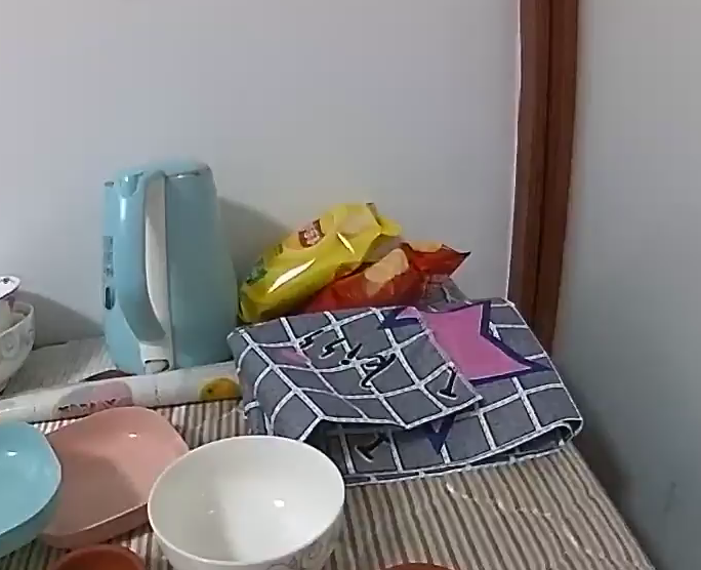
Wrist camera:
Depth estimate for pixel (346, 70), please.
698 millimetres
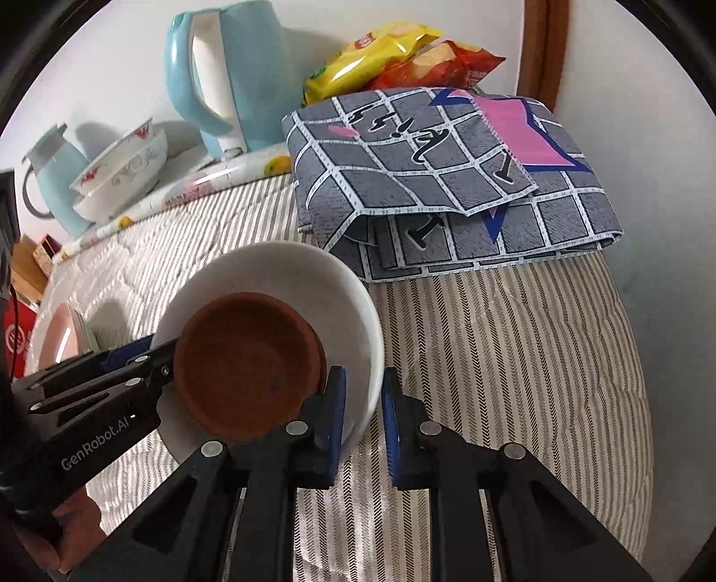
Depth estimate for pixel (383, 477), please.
129 millimetres
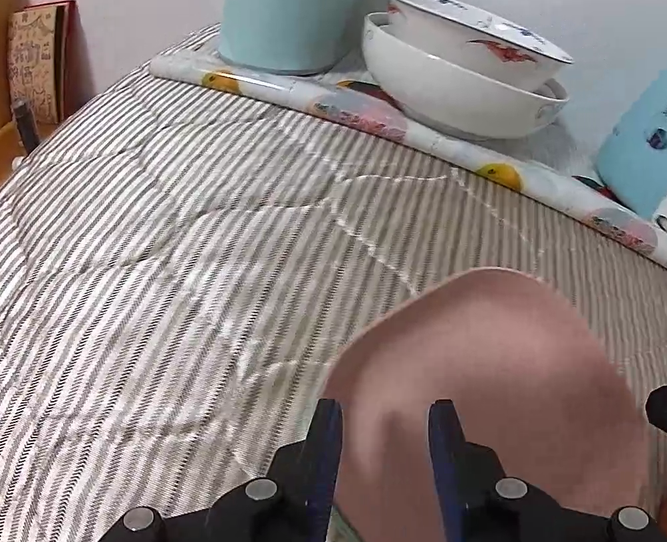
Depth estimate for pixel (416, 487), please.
130 millimetres
